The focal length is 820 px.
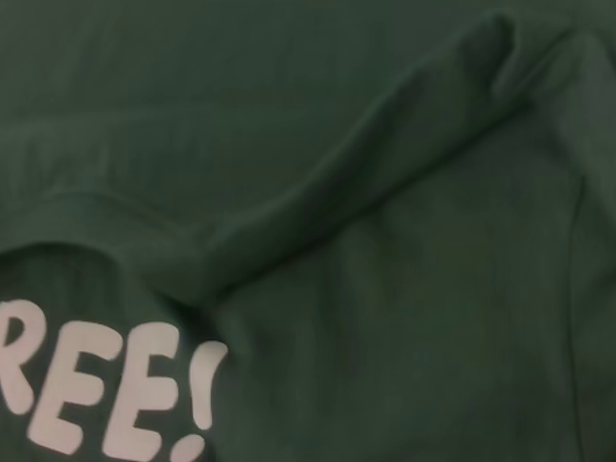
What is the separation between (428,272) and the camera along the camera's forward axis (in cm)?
28.4

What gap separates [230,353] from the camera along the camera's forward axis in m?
0.313

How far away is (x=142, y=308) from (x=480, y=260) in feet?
0.484

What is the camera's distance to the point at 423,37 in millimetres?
324

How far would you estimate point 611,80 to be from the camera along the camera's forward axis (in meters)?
0.274

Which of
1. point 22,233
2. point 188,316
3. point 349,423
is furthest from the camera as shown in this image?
point 22,233

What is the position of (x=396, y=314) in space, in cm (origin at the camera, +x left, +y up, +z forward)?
(-3.1, -2.9, 28.4)

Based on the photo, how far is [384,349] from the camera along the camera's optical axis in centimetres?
28.1

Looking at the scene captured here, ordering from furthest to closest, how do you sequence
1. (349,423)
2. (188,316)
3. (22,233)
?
(22,233) > (188,316) > (349,423)

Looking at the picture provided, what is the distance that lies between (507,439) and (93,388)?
17.5 cm

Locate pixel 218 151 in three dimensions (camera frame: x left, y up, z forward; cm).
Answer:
(3.9, 3.4, 35.4)

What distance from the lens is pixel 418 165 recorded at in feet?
0.980

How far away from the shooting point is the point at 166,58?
0.393 meters

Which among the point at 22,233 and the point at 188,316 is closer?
the point at 188,316

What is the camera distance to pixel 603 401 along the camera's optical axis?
241 millimetres

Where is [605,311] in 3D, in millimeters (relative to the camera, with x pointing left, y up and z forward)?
(-91, -25, 250)

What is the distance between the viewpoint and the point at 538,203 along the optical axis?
0.273m

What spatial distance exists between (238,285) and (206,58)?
11.7 centimetres

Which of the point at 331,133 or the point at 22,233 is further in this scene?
the point at 22,233

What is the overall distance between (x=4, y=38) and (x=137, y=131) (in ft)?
0.448

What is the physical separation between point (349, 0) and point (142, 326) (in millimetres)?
162

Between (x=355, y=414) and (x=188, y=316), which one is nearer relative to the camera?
(x=355, y=414)

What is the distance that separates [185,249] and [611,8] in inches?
7.31
